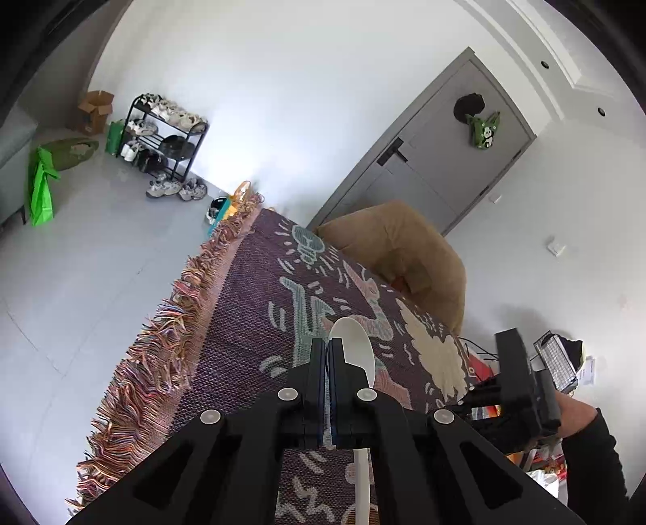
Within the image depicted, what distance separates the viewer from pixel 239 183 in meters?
1.617

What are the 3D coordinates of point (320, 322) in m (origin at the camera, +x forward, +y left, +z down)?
(0.346, 0.007, 0.058)

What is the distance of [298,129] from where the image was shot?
1379mm

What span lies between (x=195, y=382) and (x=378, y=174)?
1.659m

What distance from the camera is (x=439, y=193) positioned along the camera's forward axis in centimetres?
159.7

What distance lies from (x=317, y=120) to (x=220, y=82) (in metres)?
0.736

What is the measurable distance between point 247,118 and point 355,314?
1.549 meters

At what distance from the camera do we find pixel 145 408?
0.453 feet

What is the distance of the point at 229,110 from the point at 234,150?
0.293m

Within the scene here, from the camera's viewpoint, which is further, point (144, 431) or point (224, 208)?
point (224, 208)

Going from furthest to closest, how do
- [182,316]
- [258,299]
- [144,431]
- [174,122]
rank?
[174,122]
[258,299]
[182,316]
[144,431]

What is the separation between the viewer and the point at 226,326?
0.248 m

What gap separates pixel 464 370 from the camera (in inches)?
22.50

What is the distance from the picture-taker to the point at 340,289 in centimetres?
44.1

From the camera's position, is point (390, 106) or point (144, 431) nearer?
point (144, 431)

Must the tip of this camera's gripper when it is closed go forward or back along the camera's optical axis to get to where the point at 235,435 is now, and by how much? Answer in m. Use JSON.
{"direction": "back", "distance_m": 0.068}

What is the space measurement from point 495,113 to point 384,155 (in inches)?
36.89

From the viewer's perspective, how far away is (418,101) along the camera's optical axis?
1.208 meters

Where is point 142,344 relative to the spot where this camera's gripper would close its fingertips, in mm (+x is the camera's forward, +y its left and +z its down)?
(42, 162, 21)

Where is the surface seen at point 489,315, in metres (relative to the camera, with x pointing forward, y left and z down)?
(1.125, -0.888, 0.184)

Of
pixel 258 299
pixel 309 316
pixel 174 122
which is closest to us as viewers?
pixel 258 299

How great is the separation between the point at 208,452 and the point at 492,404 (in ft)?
1.123

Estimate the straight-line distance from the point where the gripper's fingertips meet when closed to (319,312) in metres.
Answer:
0.231

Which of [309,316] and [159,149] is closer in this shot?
[309,316]

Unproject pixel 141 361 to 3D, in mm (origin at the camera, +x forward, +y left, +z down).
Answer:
(161, 156, 69)

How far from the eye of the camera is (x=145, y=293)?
0.888 m

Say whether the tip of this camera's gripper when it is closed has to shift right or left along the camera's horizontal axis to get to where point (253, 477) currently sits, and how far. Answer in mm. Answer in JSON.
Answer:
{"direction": "left", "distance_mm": 17}
